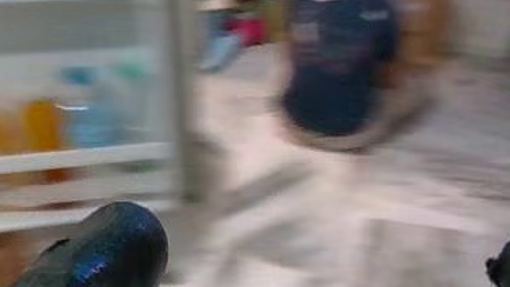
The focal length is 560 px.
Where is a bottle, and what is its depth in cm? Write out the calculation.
Position in the image: (86, 105)
Edge pixels: (74, 67), (97, 146)
Span in the image = √((97 − 74)² + (146 − 67)²) = 82 px
True span ≈ 12.8 cm
Depth = focal length × true span / span in the image = 560 × 12.8 / 82 = 87.4 cm
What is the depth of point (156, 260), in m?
0.10
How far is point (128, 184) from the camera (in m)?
0.97
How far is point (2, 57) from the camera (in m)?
0.83
